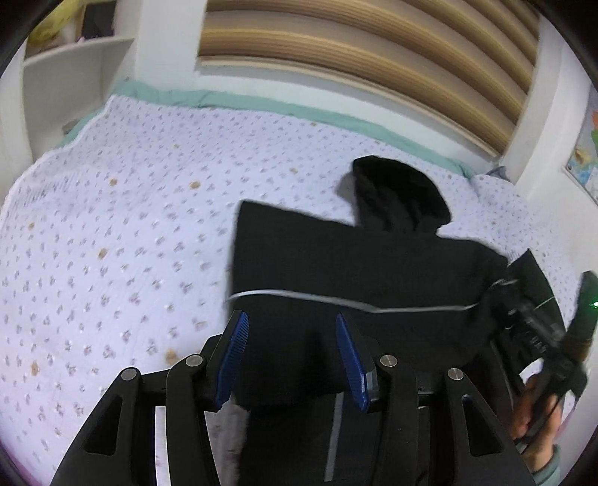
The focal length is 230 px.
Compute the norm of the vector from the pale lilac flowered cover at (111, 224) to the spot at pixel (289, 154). 16.6 inches.
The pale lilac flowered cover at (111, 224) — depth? 12.1 inches.
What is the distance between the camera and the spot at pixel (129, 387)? 2.0 inches.
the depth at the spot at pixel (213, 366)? 2.7 inches.
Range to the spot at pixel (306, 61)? 21.4 inches.
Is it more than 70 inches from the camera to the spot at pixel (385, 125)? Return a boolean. False
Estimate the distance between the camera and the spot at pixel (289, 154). 20.7 inches.
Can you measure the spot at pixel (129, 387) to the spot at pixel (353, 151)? 27.1 inches.
